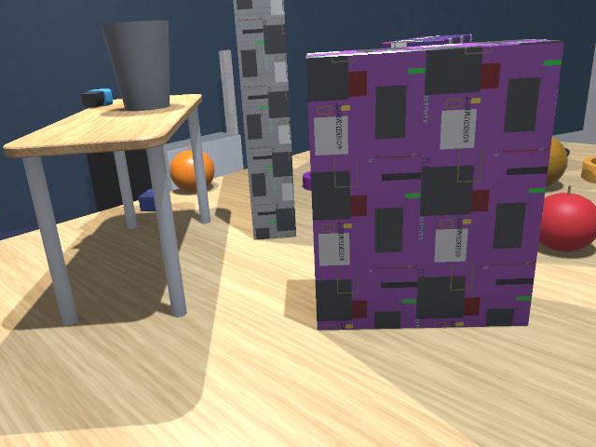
If you measured from the camera, would the spot at pixel (106,299) or the plug @ (97,98) be closer?

The spot at pixel (106,299)

If you measured from the camera, would the box @ (429,182) or the cup @ (140,62) be closer?

The box

If you measured from the camera, would the spot at pixel (348,139) or the spot at pixel (300,169) be closer?

The spot at pixel (348,139)

Estimate depth: the spot at pixel (356,98).

350 millimeters

Find the distance between the spot at pixel (493,264) and the camera.

392 millimeters

